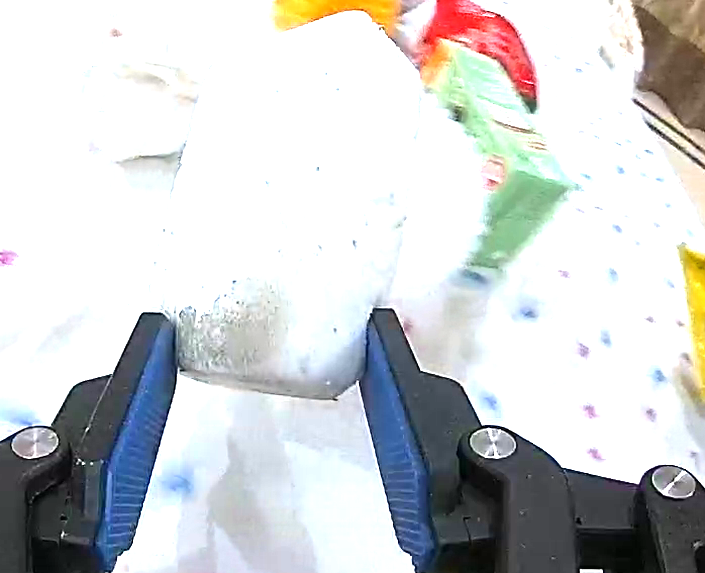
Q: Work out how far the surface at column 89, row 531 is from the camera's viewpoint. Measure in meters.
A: 0.065 m
